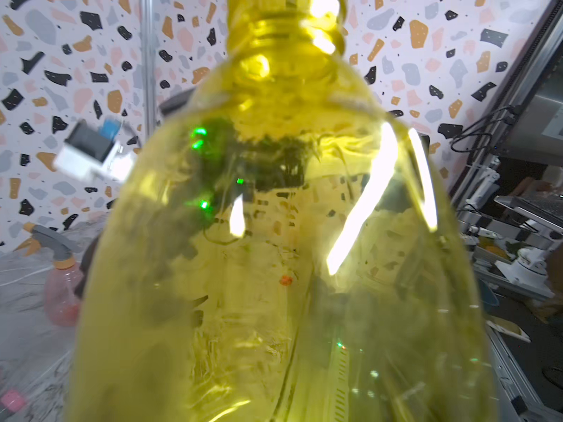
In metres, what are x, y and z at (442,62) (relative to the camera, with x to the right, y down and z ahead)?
(0.408, -0.351, 0.626)

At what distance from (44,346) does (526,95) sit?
983 mm

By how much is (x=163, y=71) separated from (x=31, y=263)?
26.92 inches

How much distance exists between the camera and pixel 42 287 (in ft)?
1.605

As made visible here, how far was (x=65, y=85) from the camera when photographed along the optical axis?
61.9 cm

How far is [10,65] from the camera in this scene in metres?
0.507

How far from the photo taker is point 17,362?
36.6 cm

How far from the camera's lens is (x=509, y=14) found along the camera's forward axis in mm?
566

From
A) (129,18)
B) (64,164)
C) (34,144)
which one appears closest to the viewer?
(64,164)

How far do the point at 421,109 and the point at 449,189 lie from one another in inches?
9.11

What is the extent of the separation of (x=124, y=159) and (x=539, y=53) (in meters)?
0.819

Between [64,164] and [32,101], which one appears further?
[32,101]

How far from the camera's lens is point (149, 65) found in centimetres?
83.1

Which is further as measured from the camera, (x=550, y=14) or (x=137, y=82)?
(x=137, y=82)

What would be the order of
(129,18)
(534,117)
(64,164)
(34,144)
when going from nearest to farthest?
1. (64,164)
2. (534,117)
3. (34,144)
4. (129,18)

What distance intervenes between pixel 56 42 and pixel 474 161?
109.8cm

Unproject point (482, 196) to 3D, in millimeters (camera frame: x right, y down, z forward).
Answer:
(544, -36, 660)

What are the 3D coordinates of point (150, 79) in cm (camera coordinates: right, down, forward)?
(-47.4, -44.5, 85.2)

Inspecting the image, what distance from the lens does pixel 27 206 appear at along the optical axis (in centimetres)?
59.4

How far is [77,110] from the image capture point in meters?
0.660

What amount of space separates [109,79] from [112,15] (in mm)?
162

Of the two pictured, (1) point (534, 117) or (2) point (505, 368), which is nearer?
(1) point (534, 117)

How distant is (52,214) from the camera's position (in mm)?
659
